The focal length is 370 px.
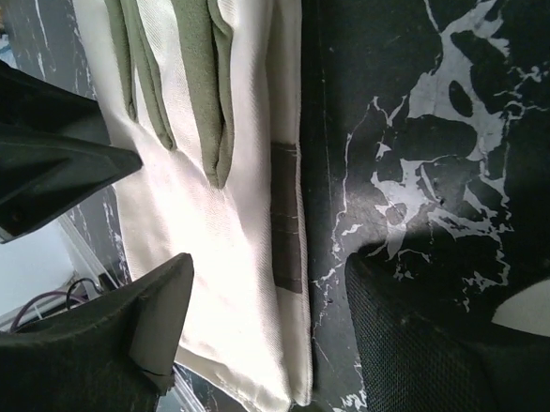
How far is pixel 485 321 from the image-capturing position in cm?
7.9

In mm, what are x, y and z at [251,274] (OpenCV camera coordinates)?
(-10, 30, 160)

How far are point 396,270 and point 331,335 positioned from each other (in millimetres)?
65

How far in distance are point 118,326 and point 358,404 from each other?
0.513 feet

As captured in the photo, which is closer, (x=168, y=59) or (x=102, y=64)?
(x=168, y=59)

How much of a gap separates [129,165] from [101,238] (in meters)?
0.326

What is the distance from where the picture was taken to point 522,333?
0.227 feet

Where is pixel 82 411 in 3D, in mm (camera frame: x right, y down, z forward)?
(-35, 37, 65)

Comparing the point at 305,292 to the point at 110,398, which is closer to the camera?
the point at 110,398

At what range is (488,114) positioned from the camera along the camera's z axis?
0.093 meters

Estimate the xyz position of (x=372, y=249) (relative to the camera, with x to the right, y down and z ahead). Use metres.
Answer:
(0.037, 0.016, 0.140)

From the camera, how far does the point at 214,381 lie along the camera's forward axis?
25.0cm

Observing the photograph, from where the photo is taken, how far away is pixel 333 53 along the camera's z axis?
0.119m

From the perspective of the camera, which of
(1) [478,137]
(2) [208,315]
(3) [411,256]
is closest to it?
(1) [478,137]

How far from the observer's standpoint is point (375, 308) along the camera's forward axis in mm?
105

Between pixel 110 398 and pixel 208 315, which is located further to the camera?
pixel 208 315

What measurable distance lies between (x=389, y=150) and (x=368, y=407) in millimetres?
82

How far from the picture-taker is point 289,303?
17.2 centimetres

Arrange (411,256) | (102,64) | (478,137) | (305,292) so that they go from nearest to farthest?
(478,137), (411,256), (305,292), (102,64)

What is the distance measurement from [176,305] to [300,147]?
0.075 m

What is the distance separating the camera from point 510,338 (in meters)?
0.062

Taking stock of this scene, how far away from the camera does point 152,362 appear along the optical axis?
0.319ft

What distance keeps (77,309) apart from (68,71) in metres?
0.305
